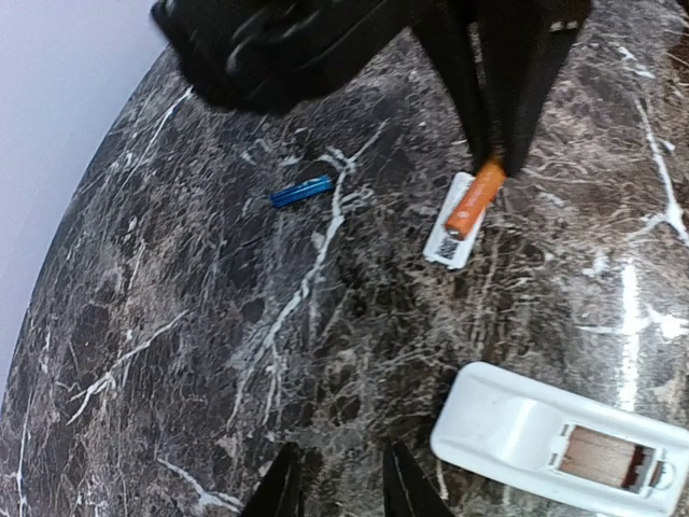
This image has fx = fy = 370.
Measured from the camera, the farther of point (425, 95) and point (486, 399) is point (425, 95).
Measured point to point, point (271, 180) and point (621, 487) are 28 centimetres apart.
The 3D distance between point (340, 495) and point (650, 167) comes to 27 centimetres.
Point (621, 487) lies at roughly 10 centimetres from the camera.
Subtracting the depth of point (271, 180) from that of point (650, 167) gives -9 centimetres.
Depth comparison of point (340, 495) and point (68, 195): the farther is point (68, 195).
